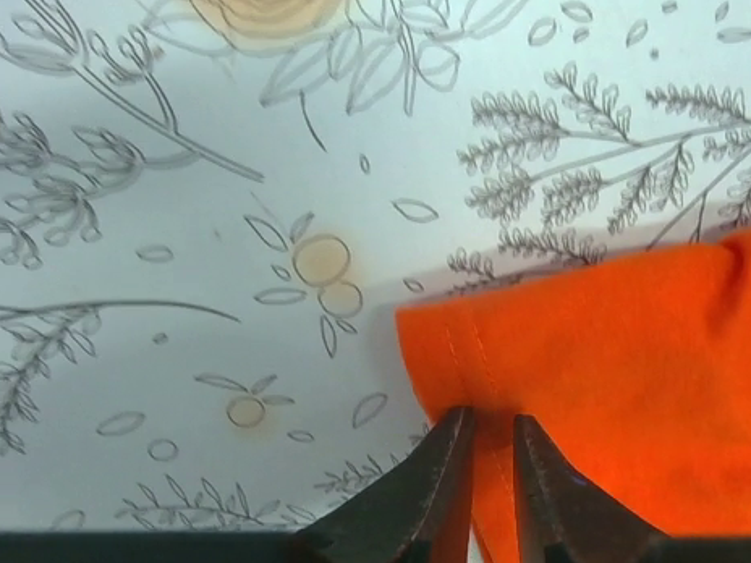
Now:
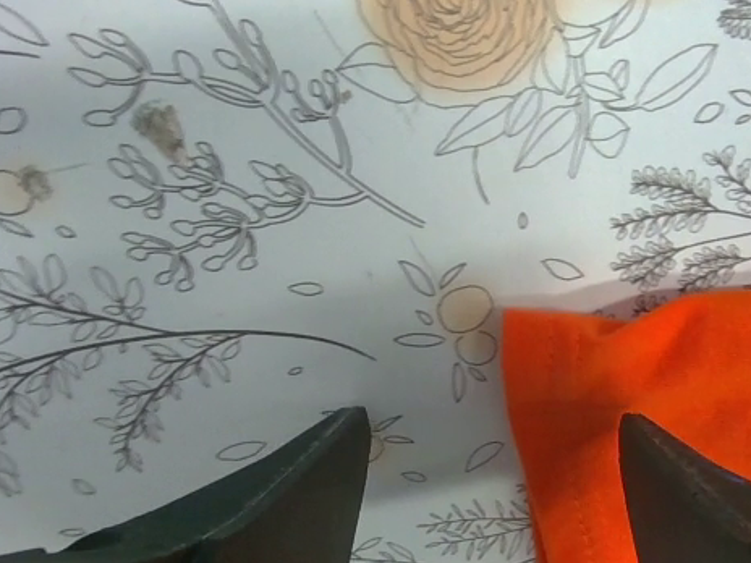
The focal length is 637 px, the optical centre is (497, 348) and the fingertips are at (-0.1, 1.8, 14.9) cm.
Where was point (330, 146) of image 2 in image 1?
[151, 106]
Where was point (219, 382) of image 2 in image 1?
[85, 357]
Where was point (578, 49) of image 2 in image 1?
out of view
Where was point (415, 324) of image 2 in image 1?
[272, 280]
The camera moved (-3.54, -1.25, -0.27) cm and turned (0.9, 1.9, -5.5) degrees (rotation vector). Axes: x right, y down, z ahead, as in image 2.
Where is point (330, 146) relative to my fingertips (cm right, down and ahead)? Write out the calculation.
Match in image 1: (151, 106)
Lens distortion: small
With the camera's turn undone = (151, 106) rotated by (-0.9, -1.9, 5.5) degrees = (150, 80)
Disparity in x = 150 − 330 = -180 px
Pixels from centre = 150 − 497 = -347 px
Depth = (focal length × move right − pixels from centre × move ahead) ÷ disparity = (637 × (-3.54) − (-347) × (-0.27)) ÷ (-180) = (-2254.98 − 93.69) ÷ (-180) = -2348.67 ÷ (-180) = 13.0 cm
Right of the camera = (x − centre x) × depth ÷ focal length = (330 − 497) × 13.0 ÷ 637 = -3.4 cm
Down from the camera = (y − centre y) × depth ÷ focal length = (146 − 348) × 13.0 ÷ 637 = -4.1 cm
Offset = (right, down, depth) − fingertips = (-3.4, -4.1, 13.0) − (-0.1, 1.8, 14.9) = (-3.3, -5.9, -1.9) cm
Would closing now pinch that exact spot? no
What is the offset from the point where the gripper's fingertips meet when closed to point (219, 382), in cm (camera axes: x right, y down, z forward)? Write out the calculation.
Match in image 1: (85, 357)
Lens distortion: small
With the camera's turn undone = (85, 357) rotated by (-0.9, -1.9, 5.5) degrees = (55, 326)
Disparity in x = 55 − 219 = -164 px
Pixels from centre = 55 − 497 = -442 px
Depth = (focal length × move right − pixels from centre × move ahead) ÷ disparity = (637 × (-3.54) − (-442) × (-0.27)) ÷ (-164) = (-2254.98 − 119.34) ÷ (-164) = -2374.32 ÷ (-164) = 14.5 cm
Right of the camera = (x − centre x) × depth ÷ focal length = (219 − 497) × 14.5 ÷ 637 = -6.3 cm
Down from the camera = (y − centre y) × depth ÷ focal length = (382 − 348) × 14.5 ÷ 637 = 0.8 cm
Offset = (right, down, depth) − fingertips = (-6.3, 0.8, 14.5) − (-0.1, 1.8, 14.9) = (-6.2, -1.0, -0.4) cm
Would closing now pinch that exact spot? no
